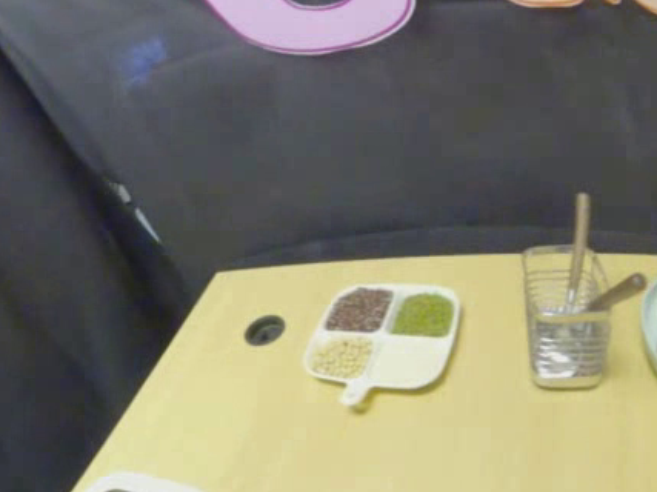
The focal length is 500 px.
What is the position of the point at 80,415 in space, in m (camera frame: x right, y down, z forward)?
(-0.397, 0.310, 0.698)

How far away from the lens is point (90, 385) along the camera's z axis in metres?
0.73

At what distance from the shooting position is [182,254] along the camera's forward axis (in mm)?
862

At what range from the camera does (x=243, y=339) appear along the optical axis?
2.085 ft

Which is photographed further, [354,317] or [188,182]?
[188,182]

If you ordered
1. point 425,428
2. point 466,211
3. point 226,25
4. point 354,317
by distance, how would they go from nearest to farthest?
point 425,428
point 354,317
point 226,25
point 466,211

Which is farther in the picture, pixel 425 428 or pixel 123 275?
pixel 123 275

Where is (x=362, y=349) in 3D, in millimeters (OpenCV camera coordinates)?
(38, 123, 531)

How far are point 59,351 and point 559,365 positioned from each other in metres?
0.70

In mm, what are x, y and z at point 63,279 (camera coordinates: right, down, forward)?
(-419, 47, 731)

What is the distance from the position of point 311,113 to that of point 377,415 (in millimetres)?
472

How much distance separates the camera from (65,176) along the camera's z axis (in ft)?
2.52

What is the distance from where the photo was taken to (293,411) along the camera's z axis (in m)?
0.49

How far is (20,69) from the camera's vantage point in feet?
2.34

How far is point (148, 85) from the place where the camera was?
2.342 feet

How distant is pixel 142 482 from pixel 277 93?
61.2 centimetres

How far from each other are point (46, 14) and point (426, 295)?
0.73m

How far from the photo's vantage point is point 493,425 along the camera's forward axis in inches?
16.32

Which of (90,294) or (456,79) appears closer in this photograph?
(456,79)

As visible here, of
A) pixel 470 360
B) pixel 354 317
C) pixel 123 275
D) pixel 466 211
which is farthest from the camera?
pixel 123 275

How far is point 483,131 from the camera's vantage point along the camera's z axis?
658mm

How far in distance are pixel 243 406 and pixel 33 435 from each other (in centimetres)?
38.8

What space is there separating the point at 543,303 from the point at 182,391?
430 millimetres
